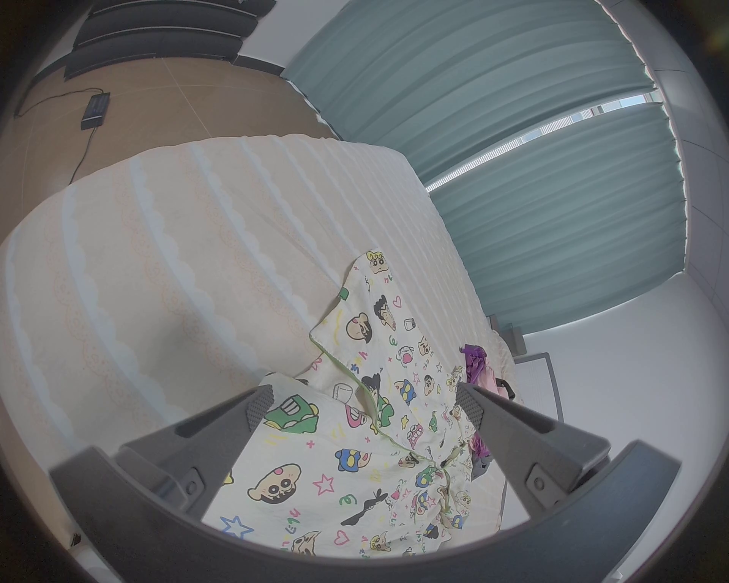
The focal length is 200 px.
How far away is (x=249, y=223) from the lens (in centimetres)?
19.4

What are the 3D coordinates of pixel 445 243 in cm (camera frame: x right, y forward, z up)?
(41.5, 94.8, 24.7)

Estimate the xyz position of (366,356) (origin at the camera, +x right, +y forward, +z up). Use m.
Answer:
(0.003, 0.232, -0.079)

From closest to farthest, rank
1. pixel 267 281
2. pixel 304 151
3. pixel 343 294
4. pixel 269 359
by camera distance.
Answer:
1. pixel 269 359
2. pixel 267 281
3. pixel 343 294
4. pixel 304 151

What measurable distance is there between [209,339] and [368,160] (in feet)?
2.02

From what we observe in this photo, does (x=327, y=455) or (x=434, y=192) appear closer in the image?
(x=327, y=455)

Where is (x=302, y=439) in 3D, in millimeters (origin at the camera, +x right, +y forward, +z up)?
(-55, 147, -132)

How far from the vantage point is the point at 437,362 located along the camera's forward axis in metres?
0.42

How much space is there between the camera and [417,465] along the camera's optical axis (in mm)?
252

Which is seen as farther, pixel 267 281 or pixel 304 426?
pixel 267 281

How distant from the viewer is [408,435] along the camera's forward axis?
0.26 meters

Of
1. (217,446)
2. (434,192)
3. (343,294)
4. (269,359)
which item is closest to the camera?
(217,446)

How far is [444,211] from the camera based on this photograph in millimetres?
1389

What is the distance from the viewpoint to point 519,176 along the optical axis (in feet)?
3.33

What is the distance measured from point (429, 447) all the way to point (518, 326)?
2.13 meters

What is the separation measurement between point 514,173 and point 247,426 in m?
1.69

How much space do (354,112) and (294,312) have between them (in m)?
1.76

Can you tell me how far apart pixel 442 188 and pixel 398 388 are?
1.45 meters

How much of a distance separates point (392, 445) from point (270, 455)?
0.17 metres

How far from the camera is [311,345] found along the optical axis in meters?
0.21

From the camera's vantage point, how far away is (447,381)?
0.43 m

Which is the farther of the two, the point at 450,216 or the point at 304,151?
the point at 450,216

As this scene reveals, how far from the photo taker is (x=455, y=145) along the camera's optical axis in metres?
1.10
